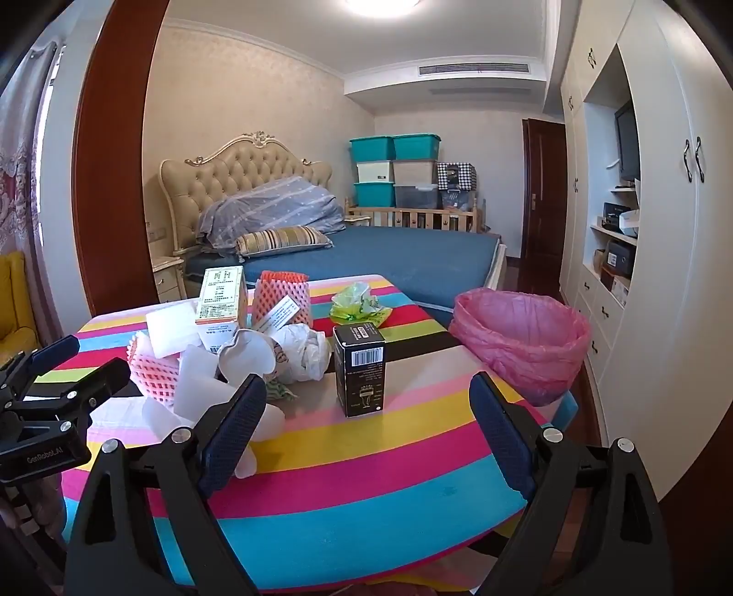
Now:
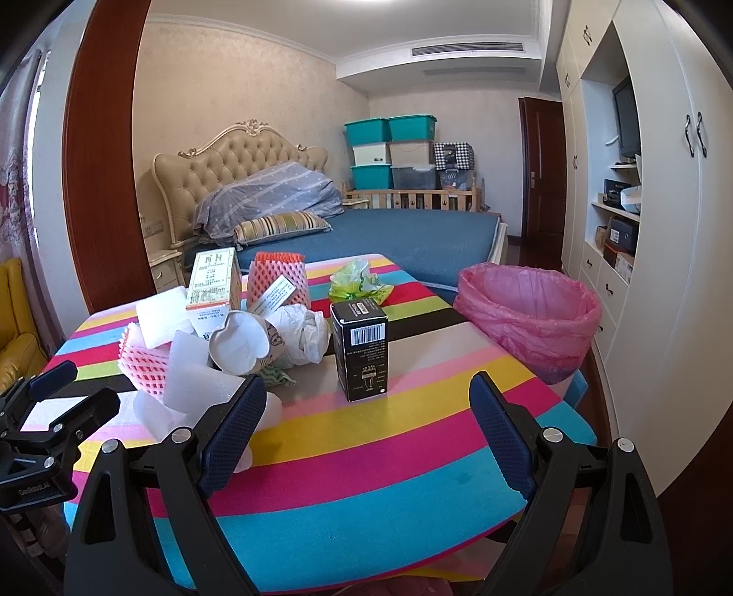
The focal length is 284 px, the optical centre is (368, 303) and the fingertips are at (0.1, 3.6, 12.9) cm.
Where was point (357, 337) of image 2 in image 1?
[357, 359]
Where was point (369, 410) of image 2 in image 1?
[366, 426]
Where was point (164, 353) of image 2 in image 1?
[171, 363]
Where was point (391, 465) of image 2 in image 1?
[384, 476]
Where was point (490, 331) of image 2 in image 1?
[482, 355]
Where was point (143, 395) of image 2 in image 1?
[150, 402]
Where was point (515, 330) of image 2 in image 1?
[505, 355]
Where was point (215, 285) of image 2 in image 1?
[223, 302]
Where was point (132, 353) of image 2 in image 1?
[140, 361]
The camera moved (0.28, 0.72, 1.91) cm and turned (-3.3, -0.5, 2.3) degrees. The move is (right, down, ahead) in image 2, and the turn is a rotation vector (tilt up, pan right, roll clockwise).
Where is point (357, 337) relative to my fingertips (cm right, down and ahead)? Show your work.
Same point in image 1: (357, 359)
Lens distortion: small
Corrected for the turn = (357, 359) rotated by (3.3, 0.5, -2.3) degrees = (361, 343)
Parallax in y = 343 - 337 = 6 px, too small to triangulate
Estimated depth ≈ 21.4 cm
Right of the camera = (x - centre x) × depth / focal length = (357 - 368) × 21.4 / 284 = -0.8 cm
Down from the camera = (y - centre y) × depth / focal length = (337 - 303) × 21.4 / 284 = 2.6 cm
From the fingertips = (right, down, depth) - fingertips = (-0.8, 2.6, 21.4) - (0.1, 3.6, 12.9) = (-0.9, -1.0, 8.5) cm
Would closing now pinch that exact spot? no
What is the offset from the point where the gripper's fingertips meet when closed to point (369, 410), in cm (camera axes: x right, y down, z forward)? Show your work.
Same point in image 1: (366, 426)
Lens distortion: small
Corrected for the turn = (366, 426) rotated by (3.3, 0.5, -2.3) degrees = (373, 407)
Parallax in x = 373 - 369 = 4 px, too small to triangulate
Estimated depth ≈ 23.8 cm
Right of the camera ≈ 0.1 cm
Down from the camera ≈ 9.5 cm
From the fingertips = (right, down, depth) - fingertips = (0.1, 9.5, 23.8) - (0.1, 3.6, 12.9) = (0.0, 5.9, 10.9) cm
Would closing now pinch that exact spot? no
